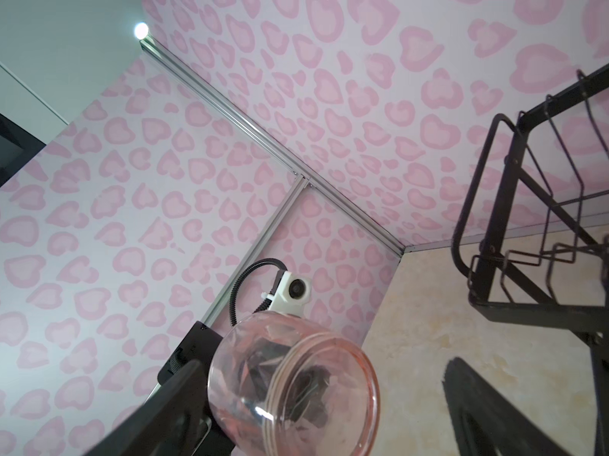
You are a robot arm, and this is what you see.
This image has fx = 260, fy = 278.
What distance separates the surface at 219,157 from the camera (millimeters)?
765

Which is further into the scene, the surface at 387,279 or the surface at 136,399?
surface at 387,279

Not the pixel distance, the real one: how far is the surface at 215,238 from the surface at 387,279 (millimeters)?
558

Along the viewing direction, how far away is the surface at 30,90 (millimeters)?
1678

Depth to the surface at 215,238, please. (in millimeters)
732

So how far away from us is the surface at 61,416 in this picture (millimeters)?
600

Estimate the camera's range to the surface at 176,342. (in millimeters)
672

